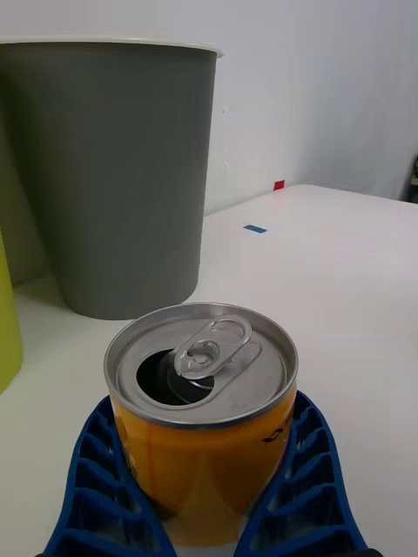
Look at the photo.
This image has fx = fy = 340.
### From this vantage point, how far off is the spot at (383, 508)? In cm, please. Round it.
19 cm

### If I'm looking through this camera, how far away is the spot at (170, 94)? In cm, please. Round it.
25 cm

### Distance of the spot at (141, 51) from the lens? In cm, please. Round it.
22 cm

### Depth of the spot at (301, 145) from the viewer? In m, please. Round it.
0.77 m

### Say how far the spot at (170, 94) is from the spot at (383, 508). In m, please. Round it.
0.30 m

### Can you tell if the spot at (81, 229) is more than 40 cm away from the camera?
no

